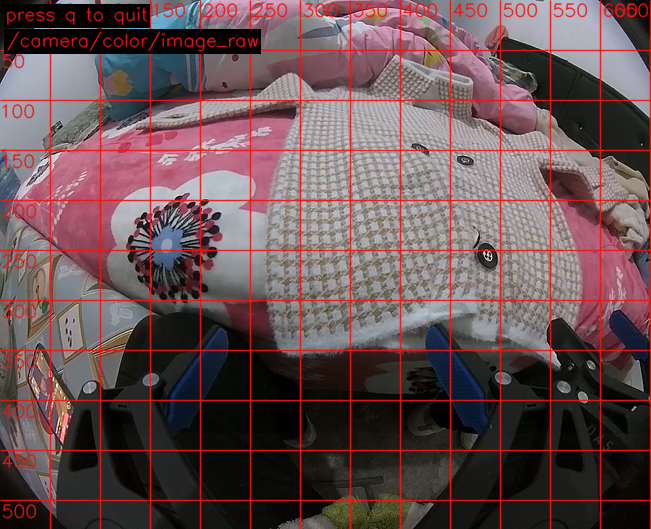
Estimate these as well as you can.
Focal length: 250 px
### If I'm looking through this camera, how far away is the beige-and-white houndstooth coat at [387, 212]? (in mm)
222

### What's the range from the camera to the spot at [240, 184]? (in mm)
264

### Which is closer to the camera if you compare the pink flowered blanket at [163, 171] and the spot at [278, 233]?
spot at [278, 233]

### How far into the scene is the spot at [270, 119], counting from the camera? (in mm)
375

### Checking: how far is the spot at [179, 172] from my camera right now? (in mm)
287

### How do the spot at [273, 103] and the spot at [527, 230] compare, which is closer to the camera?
spot at [527, 230]

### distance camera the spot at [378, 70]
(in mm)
431

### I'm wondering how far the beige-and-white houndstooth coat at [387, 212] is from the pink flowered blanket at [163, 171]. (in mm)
314

